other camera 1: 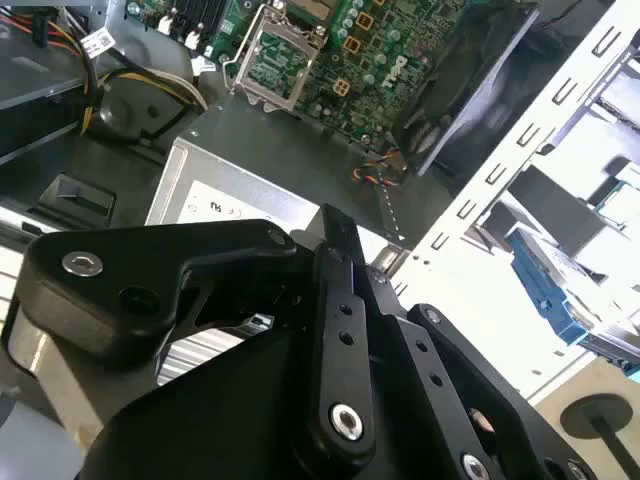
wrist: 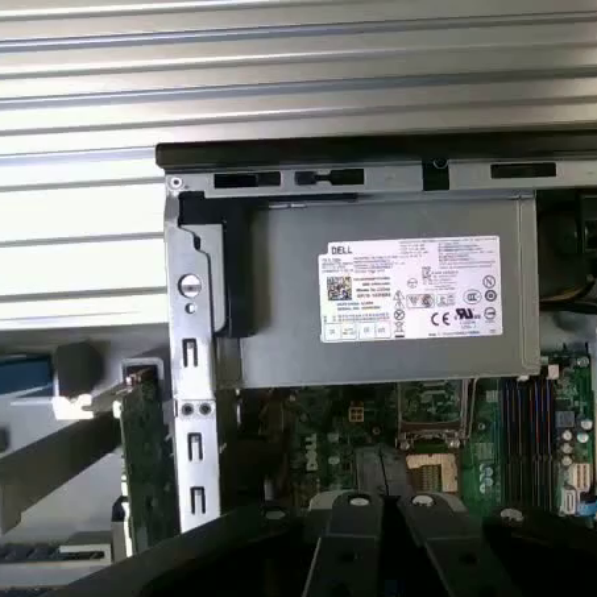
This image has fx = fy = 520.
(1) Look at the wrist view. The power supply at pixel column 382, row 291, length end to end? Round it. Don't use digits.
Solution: five inches
